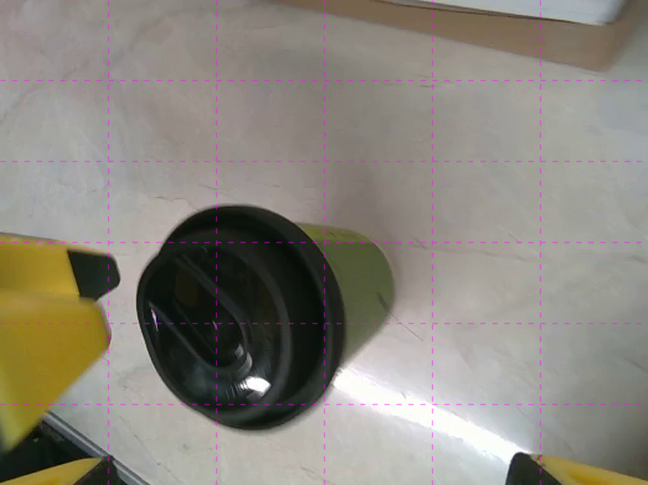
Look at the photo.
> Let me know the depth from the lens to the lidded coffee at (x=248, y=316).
Depth: 17.0 cm.
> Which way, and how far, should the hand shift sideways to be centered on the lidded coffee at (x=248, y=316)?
Approximately 2.1 cm to the left.
